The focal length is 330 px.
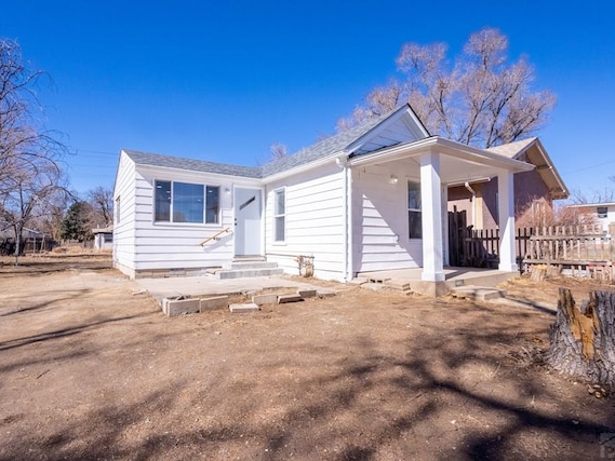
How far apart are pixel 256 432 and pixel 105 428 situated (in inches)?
38.4

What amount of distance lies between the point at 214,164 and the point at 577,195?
1239 inches

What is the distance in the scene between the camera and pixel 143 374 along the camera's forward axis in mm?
2883

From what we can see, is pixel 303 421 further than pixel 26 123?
No

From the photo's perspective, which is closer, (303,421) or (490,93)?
(303,421)

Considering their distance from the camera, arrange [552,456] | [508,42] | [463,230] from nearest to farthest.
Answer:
[552,456] → [463,230] → [508,42]

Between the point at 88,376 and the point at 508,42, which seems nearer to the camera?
the point at 88,376

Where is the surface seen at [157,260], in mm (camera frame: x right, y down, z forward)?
(-4093, 823, 8777)

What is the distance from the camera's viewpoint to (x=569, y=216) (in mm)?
10418

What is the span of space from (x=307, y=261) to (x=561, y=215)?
27.2 feet

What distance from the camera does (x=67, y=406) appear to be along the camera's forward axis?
7.62 feet

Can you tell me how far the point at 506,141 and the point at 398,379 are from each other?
24458 mm

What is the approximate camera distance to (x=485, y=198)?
1357 centimetres

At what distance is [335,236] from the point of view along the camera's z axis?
7779mm

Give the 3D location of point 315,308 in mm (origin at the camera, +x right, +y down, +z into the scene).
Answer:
(116, 1273, 5366)

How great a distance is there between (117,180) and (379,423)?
13.1 meters

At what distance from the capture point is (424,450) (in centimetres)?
183

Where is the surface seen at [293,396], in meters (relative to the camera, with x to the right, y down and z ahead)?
(-0.11, 1.24, 2.44)

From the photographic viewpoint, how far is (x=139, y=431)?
6.60ft

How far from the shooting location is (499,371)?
2.86 m

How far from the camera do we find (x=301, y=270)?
28.7 feet

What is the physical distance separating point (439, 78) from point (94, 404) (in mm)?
25956

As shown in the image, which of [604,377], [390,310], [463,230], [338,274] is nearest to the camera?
[604,377]
